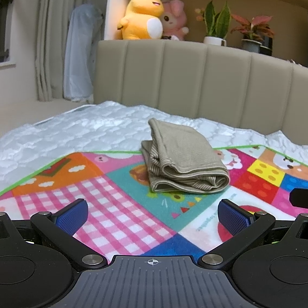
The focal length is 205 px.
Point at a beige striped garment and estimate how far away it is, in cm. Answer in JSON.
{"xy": [183, 159], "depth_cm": 39.2}
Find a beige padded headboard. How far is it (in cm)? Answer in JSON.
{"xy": [233, 86], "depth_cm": 74.2}
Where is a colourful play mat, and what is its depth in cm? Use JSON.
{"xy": [108, 211], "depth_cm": 30.5}
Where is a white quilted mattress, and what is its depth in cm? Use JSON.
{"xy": [75, 135], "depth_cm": 59.3}
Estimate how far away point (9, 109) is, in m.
1.222
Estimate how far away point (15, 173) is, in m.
0.375
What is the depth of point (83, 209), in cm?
12.1
